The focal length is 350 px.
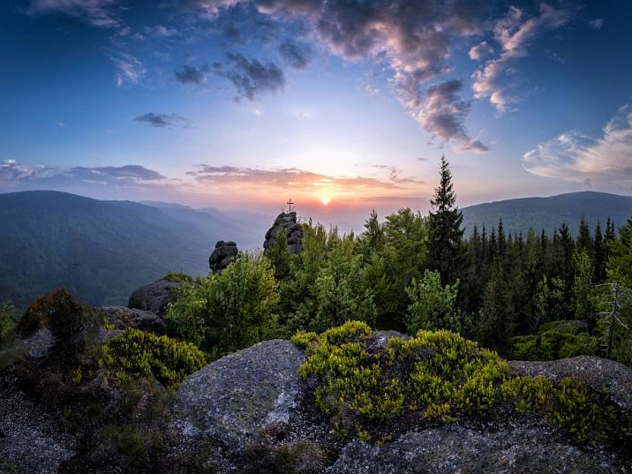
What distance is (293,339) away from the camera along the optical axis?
56.5ft

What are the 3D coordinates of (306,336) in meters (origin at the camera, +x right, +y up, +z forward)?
(-0.47, -5.02, 17.45)

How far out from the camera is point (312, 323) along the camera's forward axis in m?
27.3

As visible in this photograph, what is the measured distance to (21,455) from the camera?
1074 cm

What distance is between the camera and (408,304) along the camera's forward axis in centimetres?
3859

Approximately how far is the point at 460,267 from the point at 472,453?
31.2 metres

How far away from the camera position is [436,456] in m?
10.4

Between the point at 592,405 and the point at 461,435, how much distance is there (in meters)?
4.18

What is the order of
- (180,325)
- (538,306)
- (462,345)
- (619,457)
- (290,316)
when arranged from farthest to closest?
(538,306) > (290,316) > (180,325) > (462,345) > (619,457)

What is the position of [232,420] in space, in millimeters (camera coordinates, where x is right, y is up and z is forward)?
(-2982, -6582, 12421)

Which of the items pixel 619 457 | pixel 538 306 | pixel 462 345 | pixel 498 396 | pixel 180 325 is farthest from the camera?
pixel 538 306

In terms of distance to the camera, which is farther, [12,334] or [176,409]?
[12,334]

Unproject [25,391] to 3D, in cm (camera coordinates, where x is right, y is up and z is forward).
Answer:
(-1119, -597, 1331)

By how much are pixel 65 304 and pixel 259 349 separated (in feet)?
32.3

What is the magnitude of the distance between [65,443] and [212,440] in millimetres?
4791

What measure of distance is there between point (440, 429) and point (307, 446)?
4.36 metres

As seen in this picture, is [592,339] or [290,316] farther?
[290,316]

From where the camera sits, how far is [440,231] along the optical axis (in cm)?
3865

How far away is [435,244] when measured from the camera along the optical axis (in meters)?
38.6

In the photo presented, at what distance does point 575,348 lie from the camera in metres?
28.6

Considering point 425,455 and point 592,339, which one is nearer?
point 425,455

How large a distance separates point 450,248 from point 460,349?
25047mm

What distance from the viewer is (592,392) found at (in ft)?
38.8
